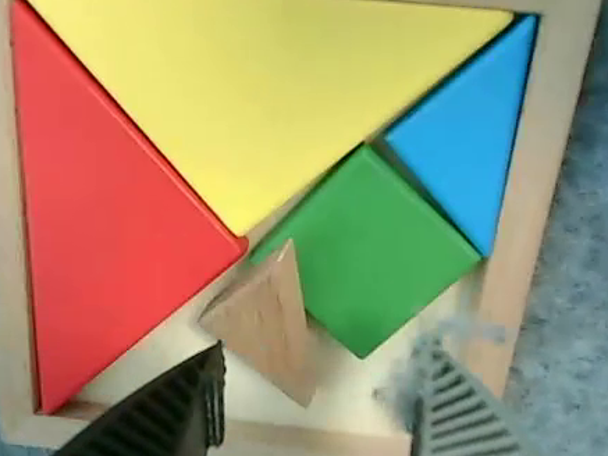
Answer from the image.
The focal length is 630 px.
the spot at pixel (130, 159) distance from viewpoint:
0.131 meters.
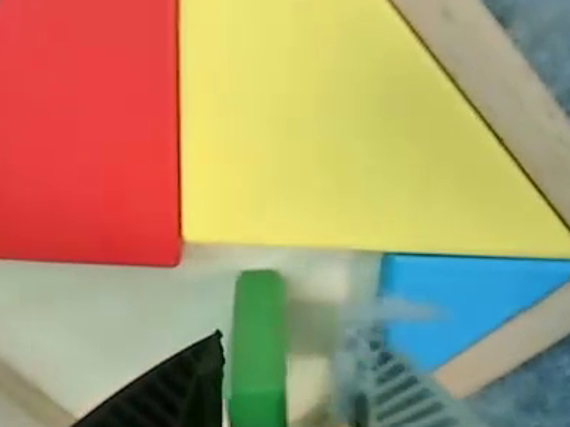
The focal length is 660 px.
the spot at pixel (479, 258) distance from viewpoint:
0.117 meters.
